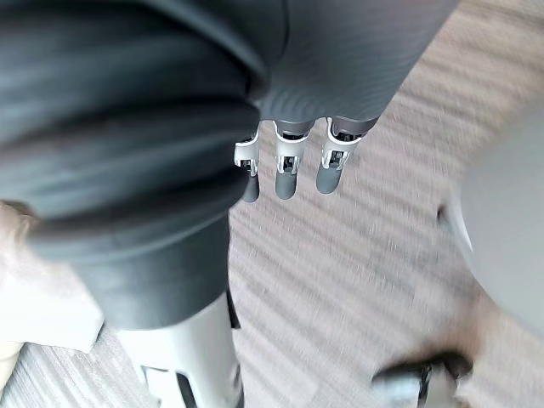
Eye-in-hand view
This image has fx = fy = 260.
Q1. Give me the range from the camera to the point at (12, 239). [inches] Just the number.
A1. 23.3

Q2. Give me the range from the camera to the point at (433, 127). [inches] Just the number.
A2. 20.8

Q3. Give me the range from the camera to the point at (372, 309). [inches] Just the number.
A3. 21.9

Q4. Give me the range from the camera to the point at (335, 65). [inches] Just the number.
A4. 2.8

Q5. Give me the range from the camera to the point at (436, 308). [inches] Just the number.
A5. 20.1

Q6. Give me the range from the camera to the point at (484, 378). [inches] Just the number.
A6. 18.6

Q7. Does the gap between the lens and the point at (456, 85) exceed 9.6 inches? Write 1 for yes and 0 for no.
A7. 1

